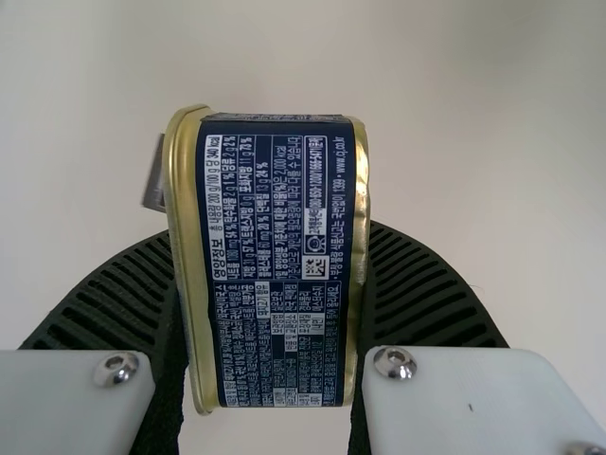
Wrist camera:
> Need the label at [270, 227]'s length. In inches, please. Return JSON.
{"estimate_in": 3.2}
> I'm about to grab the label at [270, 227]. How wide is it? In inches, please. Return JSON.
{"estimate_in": 1.4}
